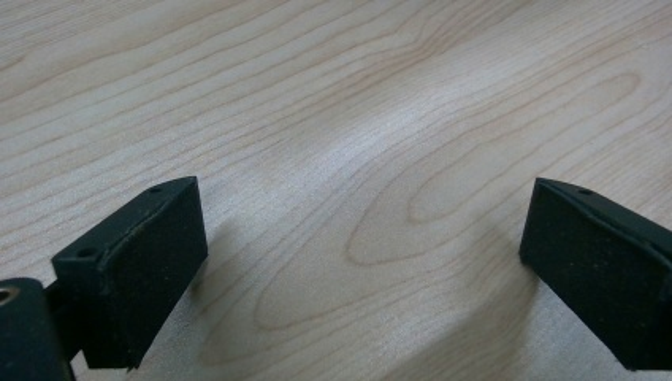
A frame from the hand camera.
the surface at (484, 270) depth: 4 inches
the surface at (360, 288) camera distance: 4 inches
viewer distance to the surface at (167, 323): 3 inches
